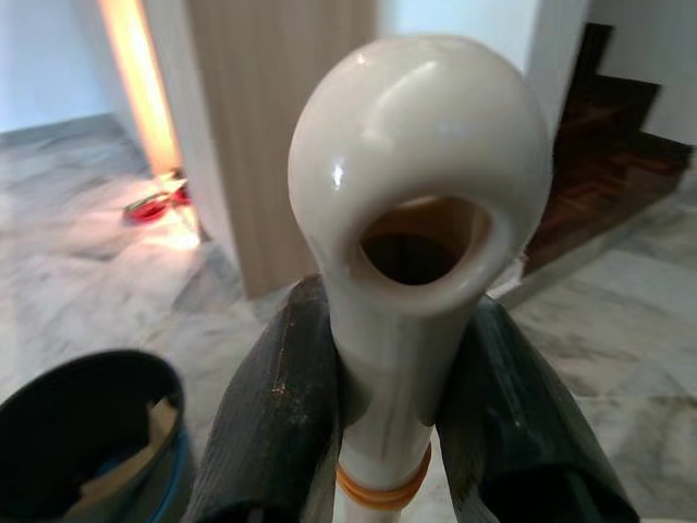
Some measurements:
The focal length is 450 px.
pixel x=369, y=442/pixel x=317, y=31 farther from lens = pixel x=317, y=31
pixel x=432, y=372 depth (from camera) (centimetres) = 6.8
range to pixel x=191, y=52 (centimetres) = 89.4
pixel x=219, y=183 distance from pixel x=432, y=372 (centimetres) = 106.5
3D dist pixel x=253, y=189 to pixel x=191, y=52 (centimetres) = 32.5
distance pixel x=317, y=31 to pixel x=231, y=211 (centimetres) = 46.0
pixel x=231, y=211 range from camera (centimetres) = 109.6
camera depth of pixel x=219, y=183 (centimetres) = 106.1
